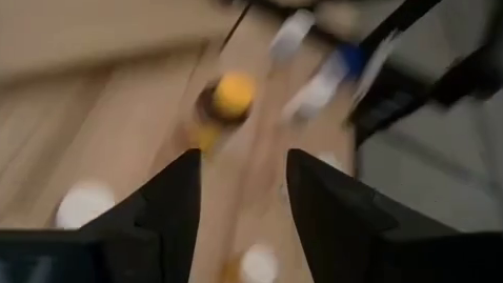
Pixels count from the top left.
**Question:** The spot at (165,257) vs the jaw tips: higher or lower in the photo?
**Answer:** lower

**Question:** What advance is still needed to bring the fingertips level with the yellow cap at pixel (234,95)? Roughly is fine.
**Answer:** around 304 mm

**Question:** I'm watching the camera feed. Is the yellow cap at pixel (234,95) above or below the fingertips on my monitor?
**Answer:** above

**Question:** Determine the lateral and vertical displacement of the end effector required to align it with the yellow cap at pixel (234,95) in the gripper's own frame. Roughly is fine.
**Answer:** 8 mm right and 72 mm down

